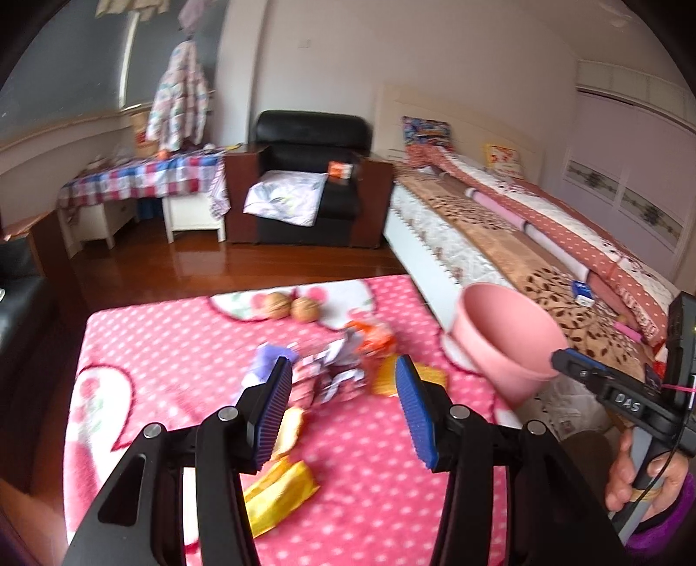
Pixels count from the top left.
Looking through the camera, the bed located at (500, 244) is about 0.71 m away.
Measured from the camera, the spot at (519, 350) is 0.46 m away.
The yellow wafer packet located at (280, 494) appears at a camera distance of 0.16 m.
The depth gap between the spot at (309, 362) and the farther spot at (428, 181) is 1.09 m.
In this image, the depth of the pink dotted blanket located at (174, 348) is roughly 0.28 m.
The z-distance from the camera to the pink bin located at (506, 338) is 0.48 m.
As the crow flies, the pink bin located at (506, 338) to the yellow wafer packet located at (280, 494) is 0.50 m.
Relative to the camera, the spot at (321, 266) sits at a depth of 1.42 m.
